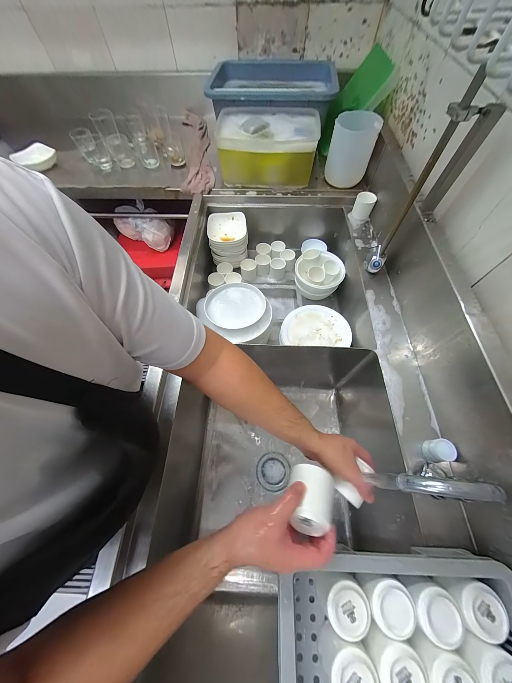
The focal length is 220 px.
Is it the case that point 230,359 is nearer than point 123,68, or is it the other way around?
point 230,359

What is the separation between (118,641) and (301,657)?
308 mm

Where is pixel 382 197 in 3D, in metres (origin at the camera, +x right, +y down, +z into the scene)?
(0.444, -0.504, 0.786)

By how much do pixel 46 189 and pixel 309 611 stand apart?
2.125 ft

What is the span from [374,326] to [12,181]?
68.8 centimetres

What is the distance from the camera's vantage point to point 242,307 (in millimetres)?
736

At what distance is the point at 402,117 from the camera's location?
75.1cm

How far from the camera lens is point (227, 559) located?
27.7 centimetres

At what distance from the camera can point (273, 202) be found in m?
0.878

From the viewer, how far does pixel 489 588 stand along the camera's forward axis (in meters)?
0.335

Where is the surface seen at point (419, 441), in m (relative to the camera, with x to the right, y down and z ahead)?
(0.373, 0.229, 0.514)

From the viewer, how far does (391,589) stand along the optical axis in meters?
0.336

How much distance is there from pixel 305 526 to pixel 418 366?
1.521ft

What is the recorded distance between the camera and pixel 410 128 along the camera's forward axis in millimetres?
705

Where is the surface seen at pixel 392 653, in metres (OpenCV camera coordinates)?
(0.187, 0.426, 0.307)

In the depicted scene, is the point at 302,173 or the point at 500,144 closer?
the point at 500,144

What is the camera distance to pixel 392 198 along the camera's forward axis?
753mm

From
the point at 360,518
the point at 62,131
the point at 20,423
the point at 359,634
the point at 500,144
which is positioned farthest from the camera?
the point at 62,131

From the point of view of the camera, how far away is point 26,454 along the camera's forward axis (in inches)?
6.63

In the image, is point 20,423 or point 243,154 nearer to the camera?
point 20,423

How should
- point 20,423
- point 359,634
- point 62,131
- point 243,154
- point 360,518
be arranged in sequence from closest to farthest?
1. point 20,423
2. point 359,634
3. point 243,154
4. point 360,518
5. point 62,131

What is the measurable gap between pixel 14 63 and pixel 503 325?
2.144 metres

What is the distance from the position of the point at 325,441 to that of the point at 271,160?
2.988ft
